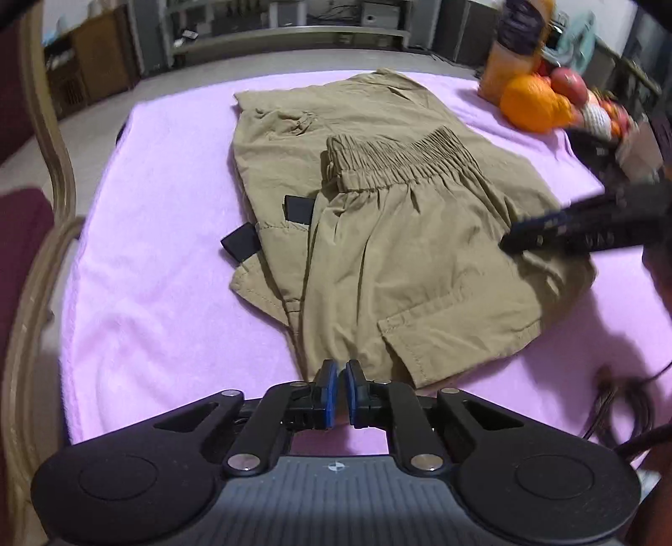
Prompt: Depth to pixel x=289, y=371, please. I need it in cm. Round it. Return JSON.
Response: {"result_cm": 16}

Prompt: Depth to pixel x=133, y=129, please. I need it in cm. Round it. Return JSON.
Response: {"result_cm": 31}

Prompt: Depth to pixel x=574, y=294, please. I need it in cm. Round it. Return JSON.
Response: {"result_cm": 18}

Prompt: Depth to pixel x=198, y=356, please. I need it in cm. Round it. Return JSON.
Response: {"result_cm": 16}

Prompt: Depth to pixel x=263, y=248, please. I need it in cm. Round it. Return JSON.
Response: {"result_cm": 19}

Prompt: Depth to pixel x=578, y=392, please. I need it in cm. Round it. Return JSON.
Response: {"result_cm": 17}

